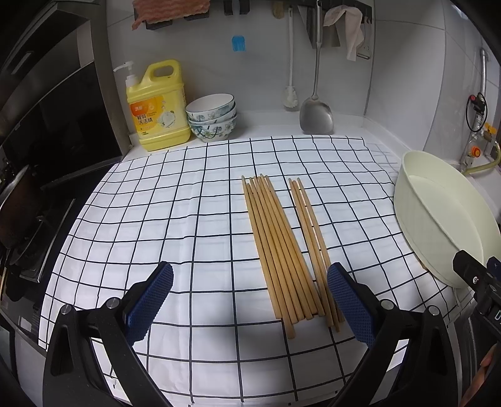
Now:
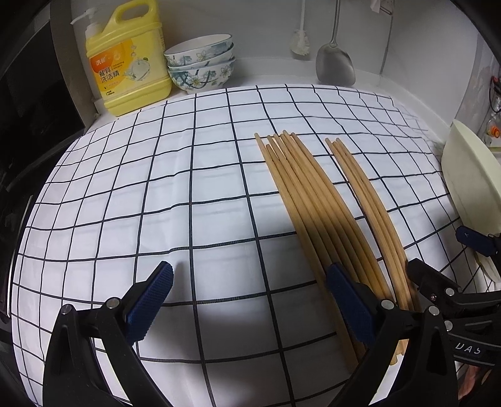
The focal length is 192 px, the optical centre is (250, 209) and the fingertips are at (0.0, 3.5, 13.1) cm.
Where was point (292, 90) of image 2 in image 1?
[276, 141]
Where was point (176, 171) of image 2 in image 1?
[191, 196]
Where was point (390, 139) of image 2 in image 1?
[347, 175]
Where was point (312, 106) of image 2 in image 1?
[288, 153]
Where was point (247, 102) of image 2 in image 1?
[241, 152]
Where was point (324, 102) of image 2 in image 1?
[299, 150]
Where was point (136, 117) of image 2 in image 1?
[165, 156]
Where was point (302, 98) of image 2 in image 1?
[281, 147]
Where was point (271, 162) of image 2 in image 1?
[247, 194]
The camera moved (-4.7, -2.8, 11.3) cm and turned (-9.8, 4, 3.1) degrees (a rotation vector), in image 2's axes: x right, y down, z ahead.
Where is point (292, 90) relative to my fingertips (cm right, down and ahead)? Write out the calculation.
Match in image 1: (276, 141)
Lens distortion: too large to triangulate
Depth: about 25.3 cm
Right of the camera: about 6.6 cm
Down from the camera: about -18.6 cm
From the fingertips = (right, down, depth) - fingertips = (6.6, -18.6, 25.3) - (0.0, 3.5, 13.1) = (6.6, -22.1, 12.2) cm
Between the fingers? no
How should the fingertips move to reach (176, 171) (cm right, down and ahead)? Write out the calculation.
Match in image 1: (191, 196)
Lens distortion: small
Without the rotation = (191, 196) rotated by (9.8, -4, -3.1) degrees = (173, 165)
Shift in y = 165 - 171 = -6 px, too small to triangulate
Depth: about 17.3 cm
Right of the camera: about -7.1 cm
Down from the camera: about -3.6 cm
From the fingertips = (right, down, depth) - fingertips = (-7.1, -3.6, 17.3) - (0.0, 3.5, 13.1) = (-7.1, -7.1, 4.2) cm
Between the fingers? no
